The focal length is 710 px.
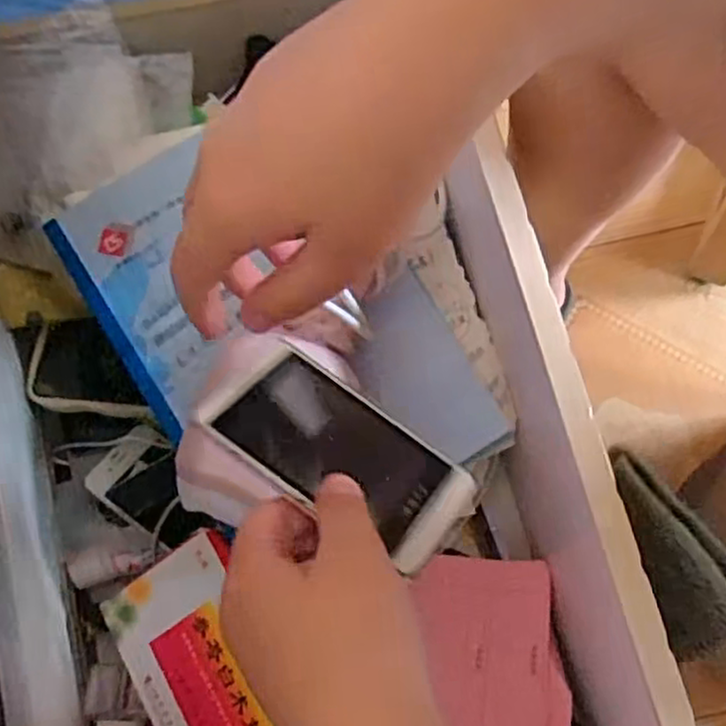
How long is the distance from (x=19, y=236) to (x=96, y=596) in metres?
0.228

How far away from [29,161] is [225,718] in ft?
1.139

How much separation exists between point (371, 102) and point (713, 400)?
60.7cm

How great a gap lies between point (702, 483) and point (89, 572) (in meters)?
0.562

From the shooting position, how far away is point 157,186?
0.449 metres

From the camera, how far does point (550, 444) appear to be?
422 millimetres

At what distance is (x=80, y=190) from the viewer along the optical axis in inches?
18.42

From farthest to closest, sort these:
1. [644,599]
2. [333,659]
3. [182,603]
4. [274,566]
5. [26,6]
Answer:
1. [26,6]
2. [182,603]
3. [644,599]
4. [274,566]
5. [333,659]

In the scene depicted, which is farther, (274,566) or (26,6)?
(26,6)

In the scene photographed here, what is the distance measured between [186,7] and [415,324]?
24.0 cm

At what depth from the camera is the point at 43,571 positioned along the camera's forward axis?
44.2 cm

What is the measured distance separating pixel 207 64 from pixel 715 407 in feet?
1.802

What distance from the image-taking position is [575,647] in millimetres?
387

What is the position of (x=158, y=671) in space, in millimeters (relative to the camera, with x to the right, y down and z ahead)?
(-115, 174, 384)

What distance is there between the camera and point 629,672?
365 mm

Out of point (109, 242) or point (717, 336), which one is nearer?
point (109, 242)

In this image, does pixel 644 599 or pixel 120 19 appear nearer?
pixel 644 599

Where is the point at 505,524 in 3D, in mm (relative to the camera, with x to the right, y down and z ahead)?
(93, 105, 440)

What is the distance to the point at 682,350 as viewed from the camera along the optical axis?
725mm

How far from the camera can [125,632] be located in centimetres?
39.6

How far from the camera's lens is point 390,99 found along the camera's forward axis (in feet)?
0.721

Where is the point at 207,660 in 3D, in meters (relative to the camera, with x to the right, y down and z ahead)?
(-0.086, 0.166, 0.378)

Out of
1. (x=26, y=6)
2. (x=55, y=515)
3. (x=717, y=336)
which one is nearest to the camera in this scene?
(x=55, y=515)
